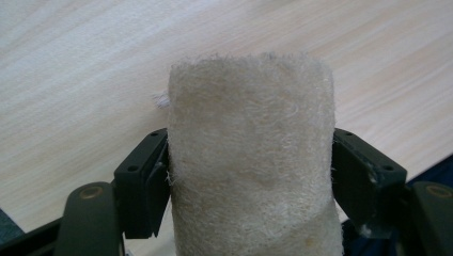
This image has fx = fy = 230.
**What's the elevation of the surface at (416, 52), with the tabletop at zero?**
0.0 centimetres

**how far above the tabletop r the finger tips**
4.5 centimetres

